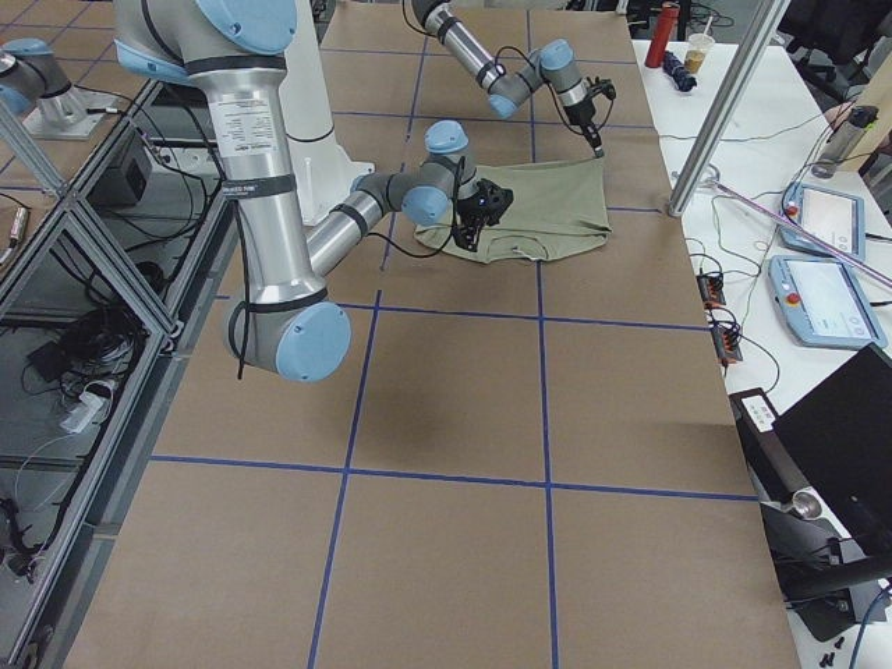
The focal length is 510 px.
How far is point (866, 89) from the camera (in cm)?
157.8
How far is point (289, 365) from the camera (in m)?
0.69
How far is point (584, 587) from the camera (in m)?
0.90
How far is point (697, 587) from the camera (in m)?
0.90
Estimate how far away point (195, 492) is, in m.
1.00
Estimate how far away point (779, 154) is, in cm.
177.3
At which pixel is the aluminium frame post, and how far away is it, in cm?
(765, 22), 101.6 cm
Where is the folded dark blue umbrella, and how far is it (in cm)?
(672, 66), 203.2 cm
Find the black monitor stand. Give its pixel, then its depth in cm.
(816, 570), 97.3 cm
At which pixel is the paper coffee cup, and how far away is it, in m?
(700, 45), 2.010 m
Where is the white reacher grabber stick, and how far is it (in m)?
(785, 223), 1.526 m
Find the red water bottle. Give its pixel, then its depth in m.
(665, 22), 1.947 m
